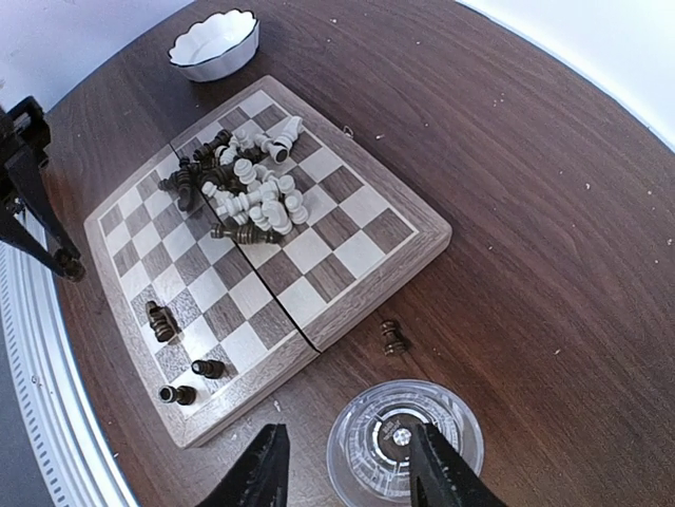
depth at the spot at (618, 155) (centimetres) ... 31
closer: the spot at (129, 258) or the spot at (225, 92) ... spot at (129, 258)
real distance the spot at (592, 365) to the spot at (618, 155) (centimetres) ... 24
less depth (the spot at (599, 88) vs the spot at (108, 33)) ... spot at (599, 88)
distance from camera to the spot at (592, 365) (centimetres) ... 24
